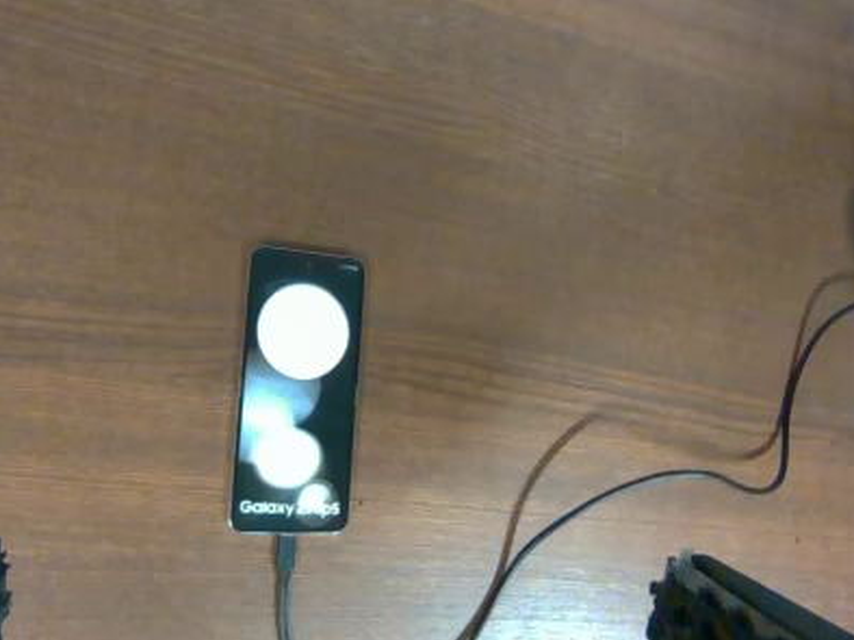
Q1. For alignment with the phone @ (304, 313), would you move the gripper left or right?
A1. Left.

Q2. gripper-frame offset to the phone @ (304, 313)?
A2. 2.5 cm left; 10.0 cm down; 31.2 cm forward.

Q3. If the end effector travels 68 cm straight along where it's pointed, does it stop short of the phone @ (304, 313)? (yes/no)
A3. No.

